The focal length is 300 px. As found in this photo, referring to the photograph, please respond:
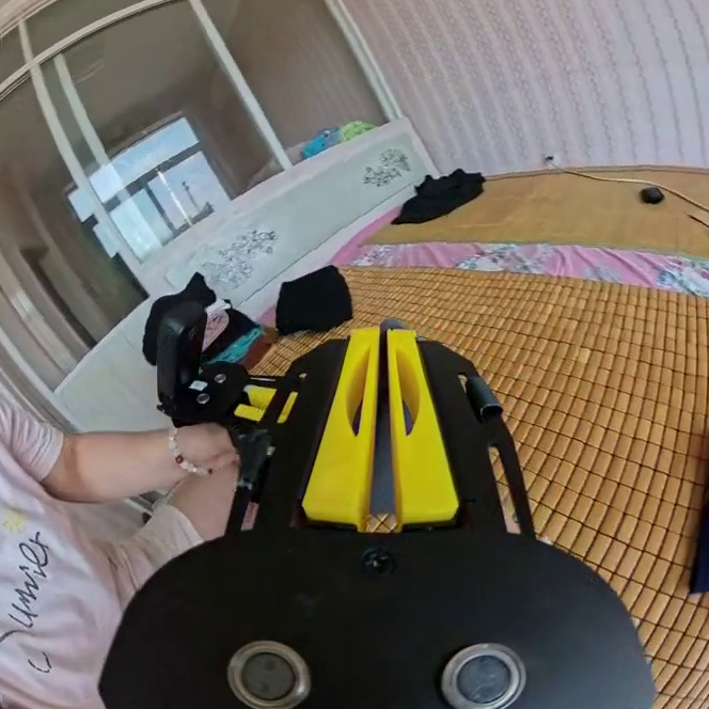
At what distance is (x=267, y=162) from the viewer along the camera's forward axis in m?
1.636

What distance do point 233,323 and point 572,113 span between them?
82.91 inches

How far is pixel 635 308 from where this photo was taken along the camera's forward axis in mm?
536

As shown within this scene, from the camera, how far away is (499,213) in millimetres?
1263

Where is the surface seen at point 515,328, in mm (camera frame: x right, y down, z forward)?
(424, -64, 718)

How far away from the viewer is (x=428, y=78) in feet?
4.888

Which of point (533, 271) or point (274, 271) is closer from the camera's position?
point (533, 271)

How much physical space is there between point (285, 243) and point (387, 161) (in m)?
0.988

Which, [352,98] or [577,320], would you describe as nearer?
[577,320]

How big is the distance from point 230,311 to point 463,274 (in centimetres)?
91.1

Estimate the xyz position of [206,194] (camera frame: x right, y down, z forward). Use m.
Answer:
(-0.960, -0.989, 1.612)

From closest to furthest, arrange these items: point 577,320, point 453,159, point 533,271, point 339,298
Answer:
point 577,320
point 533,271
point 339,298
point 453,159

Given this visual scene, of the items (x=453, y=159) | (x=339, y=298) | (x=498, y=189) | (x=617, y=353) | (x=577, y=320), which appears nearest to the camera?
(x=617, y=353)

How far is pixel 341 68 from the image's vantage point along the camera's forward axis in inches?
66.05

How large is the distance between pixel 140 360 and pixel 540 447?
76.14 inches

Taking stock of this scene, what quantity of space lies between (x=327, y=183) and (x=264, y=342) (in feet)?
3.832

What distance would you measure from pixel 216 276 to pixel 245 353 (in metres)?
0.660

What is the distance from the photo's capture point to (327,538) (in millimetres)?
52

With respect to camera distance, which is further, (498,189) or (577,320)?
(498,189)

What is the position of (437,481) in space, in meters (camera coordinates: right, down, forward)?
(0.019, 0.030, 0.065)

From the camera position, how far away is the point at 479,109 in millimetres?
1447

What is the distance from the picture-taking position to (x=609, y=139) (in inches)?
39.58

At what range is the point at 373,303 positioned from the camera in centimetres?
116.9
